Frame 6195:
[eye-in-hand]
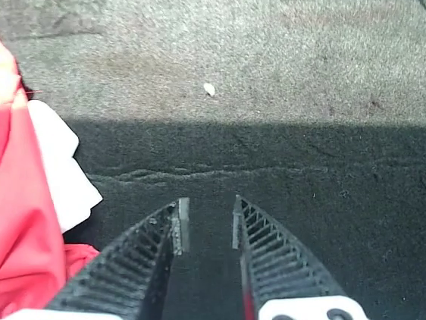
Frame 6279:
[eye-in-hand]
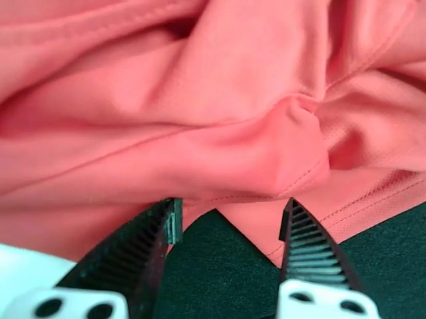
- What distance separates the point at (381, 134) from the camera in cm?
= 13.6
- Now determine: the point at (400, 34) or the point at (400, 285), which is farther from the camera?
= point at (400, 285)
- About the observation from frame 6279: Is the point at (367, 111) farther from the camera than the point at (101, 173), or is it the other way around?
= point at (367, 111)
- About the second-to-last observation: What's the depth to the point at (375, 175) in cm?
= 26.6
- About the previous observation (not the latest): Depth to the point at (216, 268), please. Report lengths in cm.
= 27.6
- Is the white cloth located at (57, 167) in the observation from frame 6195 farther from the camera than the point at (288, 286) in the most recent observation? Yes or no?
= yes
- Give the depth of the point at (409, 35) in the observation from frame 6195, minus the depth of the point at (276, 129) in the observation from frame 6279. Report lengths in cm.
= 12.9
